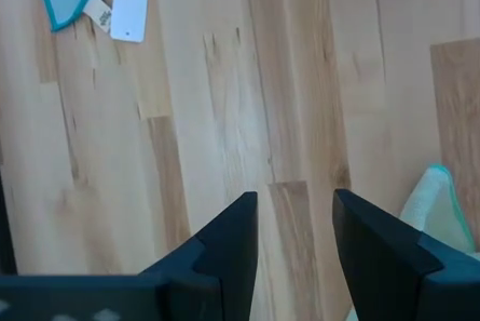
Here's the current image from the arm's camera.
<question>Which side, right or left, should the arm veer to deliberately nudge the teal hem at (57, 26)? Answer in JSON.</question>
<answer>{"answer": "left"}</answer>
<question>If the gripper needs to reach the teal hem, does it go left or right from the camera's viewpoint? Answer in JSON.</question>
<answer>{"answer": "left"}</answer>
